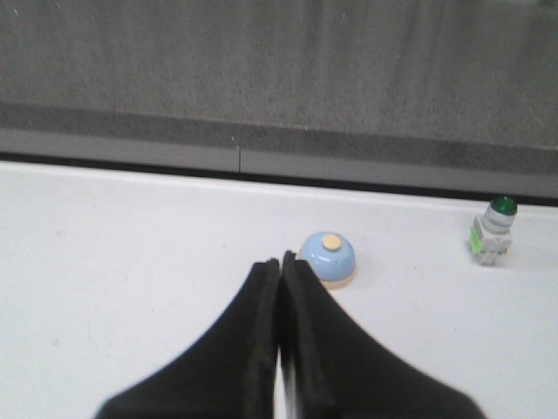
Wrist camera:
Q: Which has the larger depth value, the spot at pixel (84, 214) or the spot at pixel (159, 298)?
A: The farther one is the spot at pixel (84, 214).
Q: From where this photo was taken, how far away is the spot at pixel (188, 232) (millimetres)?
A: That's 490 millimeters.
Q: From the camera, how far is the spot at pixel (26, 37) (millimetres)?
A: 654 millimeters.
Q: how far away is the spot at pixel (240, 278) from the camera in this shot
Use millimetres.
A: Estimated at 446 millimeters.
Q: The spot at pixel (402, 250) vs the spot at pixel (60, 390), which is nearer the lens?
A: Looks like the spot at pixel (60, 390).
